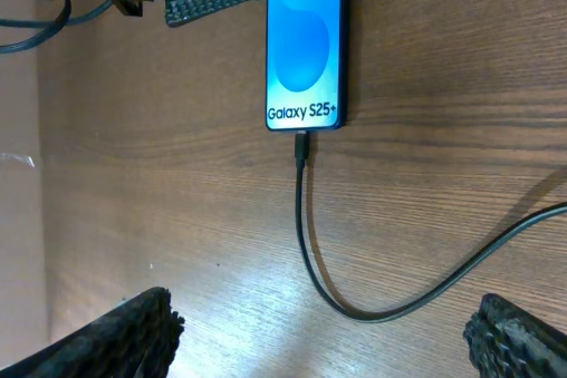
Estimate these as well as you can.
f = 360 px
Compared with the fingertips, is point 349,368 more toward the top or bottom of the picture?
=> Point 349,368 is nearer the bottom of the picture than the fingertips.
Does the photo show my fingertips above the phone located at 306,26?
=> No.
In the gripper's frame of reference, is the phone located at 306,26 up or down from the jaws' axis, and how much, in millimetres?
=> You'd move 62 millimetres up.
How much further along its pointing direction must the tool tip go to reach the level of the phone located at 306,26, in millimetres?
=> Estimated 206 millimetres.
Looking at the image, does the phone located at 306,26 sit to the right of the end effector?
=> No.
